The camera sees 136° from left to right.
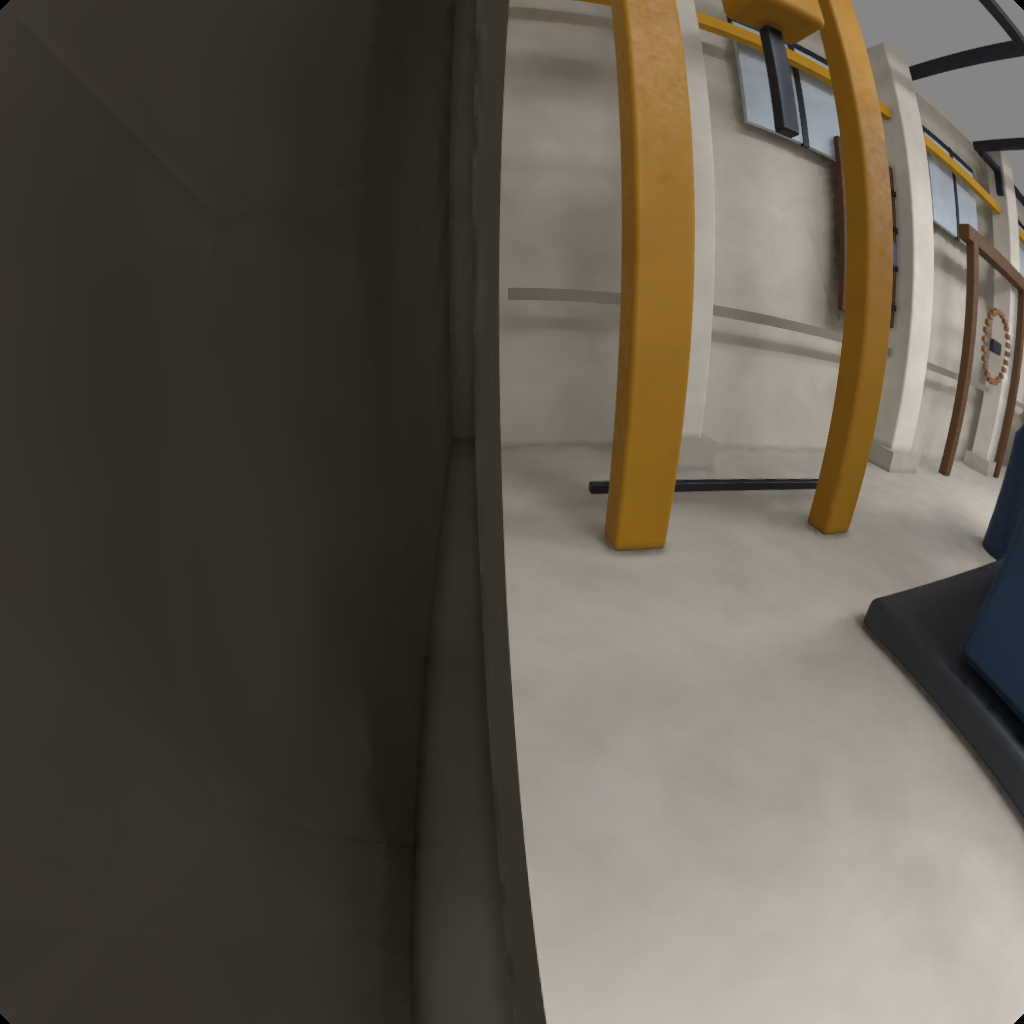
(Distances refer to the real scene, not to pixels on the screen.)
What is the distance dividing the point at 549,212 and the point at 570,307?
63.5cm

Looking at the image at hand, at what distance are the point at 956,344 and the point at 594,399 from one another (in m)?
4.448

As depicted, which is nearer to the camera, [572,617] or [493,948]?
[493,948]

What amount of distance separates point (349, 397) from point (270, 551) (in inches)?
10.32

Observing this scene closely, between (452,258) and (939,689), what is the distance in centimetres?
314.2

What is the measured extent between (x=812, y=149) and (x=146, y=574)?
404.1 centimetres

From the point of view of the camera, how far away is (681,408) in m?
1.372

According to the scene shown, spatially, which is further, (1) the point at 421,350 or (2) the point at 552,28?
(2) the point at 552,28

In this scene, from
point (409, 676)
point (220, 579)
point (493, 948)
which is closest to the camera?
point (220, 579)

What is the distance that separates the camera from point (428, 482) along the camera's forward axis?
1317 millimetres

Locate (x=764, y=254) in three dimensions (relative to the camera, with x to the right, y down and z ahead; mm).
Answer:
(1809, -1845, 2343)

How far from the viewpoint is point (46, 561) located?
83 millimetres

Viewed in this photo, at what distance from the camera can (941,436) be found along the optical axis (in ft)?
10.188

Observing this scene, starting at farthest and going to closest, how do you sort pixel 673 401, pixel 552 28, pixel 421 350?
pixel 552 28 → pixel 673 401 → pixel 421 350

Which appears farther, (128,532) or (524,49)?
(524,49)

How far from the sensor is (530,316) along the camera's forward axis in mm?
2479

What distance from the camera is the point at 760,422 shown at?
2897mm

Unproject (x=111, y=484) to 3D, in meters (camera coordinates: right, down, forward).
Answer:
(-0.159, -0.011, 0.119)

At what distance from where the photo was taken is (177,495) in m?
0.167

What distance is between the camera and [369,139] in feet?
1.412

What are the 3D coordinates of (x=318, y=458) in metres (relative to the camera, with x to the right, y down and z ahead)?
(-0.181, -0.050, 0.375)

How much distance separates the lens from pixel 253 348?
0.238 metres

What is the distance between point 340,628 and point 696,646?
1025mm
